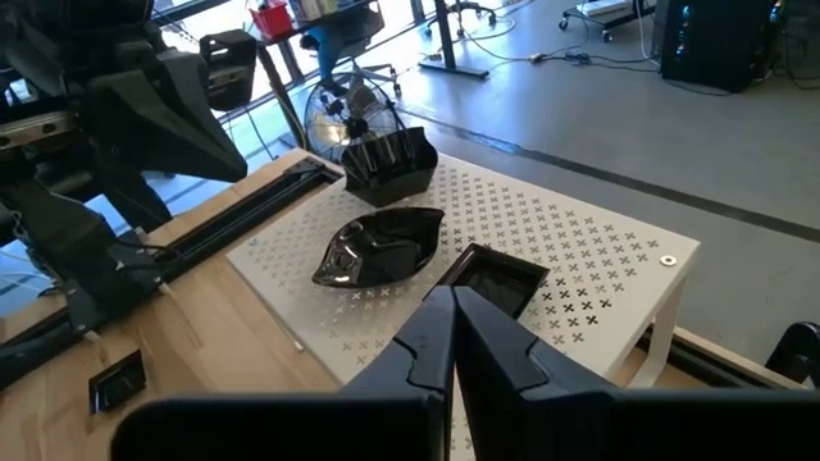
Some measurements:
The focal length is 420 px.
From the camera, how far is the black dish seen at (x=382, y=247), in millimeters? Around 314 millimeters.
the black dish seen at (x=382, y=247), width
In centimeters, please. About 9 centimeters.
